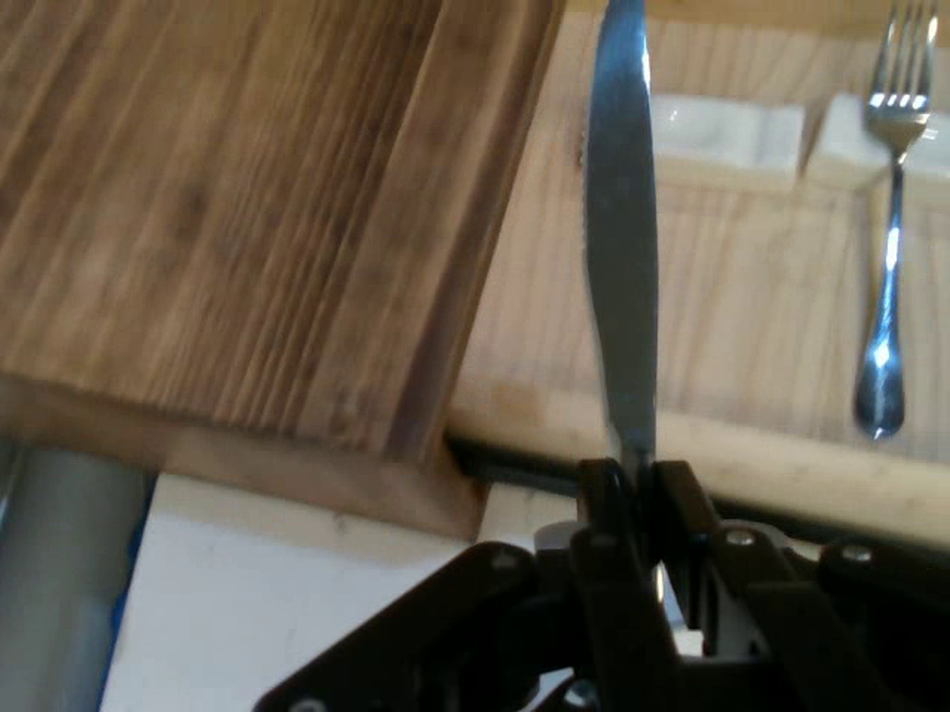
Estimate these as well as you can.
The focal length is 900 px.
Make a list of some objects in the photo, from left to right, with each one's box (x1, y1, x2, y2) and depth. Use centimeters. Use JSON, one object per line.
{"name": "brown wooden board", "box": [0, 0, 561, 535], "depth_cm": 35.9}
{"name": "light wooden tray", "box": [450, 3, 950, 546], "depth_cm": 43.3}
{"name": "silver fork", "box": [855, 0, 938, 439], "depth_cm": 43.3}

